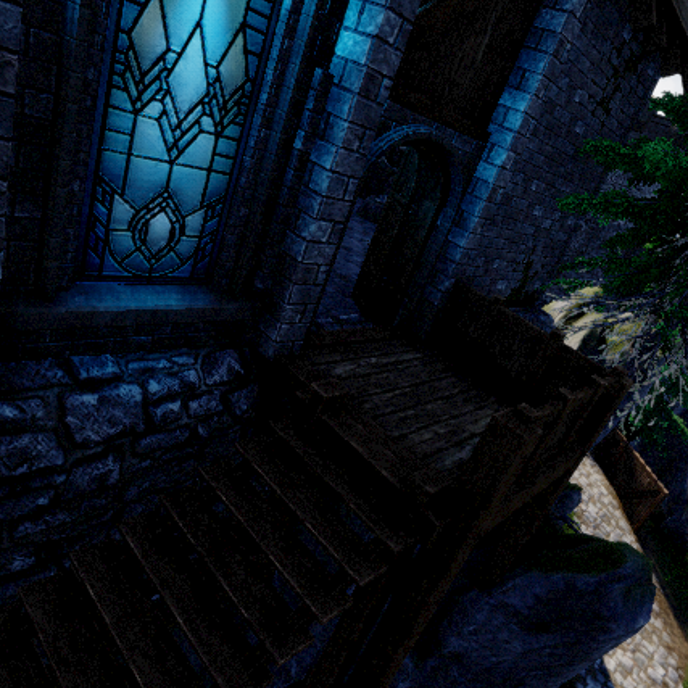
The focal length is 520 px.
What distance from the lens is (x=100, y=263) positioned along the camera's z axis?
4642 millimetres

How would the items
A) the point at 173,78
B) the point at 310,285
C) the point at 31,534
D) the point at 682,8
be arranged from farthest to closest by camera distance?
the point at 682,8
the point at 310,285
the point at 31,534
the point at 173,78

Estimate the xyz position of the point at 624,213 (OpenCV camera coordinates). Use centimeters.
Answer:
(450, -208, 789)

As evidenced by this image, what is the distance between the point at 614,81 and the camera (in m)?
8.73

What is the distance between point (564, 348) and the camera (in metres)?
6.70

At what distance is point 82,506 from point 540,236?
29.2 feet

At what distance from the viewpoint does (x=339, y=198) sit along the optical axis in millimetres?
5332

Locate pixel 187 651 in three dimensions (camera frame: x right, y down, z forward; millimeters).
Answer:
(-1758, 3531, 6041)

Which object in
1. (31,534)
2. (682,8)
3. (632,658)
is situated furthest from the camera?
(632,658)

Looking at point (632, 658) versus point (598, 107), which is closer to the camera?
point (598, 107)

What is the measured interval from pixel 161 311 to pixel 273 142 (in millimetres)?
1886

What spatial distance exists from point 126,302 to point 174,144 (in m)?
1.42

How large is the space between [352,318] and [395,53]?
3950 mm

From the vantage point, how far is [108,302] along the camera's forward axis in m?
4.67

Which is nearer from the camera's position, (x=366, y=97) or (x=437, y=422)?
(x=366, y=97)

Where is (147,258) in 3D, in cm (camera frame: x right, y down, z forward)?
(-176, -77, 489)

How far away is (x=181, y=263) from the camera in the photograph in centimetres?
515

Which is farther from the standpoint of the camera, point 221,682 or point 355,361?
point 355,361

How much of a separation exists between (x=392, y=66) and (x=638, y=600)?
338 inches

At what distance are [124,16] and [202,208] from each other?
1571 mm

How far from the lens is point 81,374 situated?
4760 mm

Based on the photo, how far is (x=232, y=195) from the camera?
16.8ft

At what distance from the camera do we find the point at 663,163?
6.79 meters
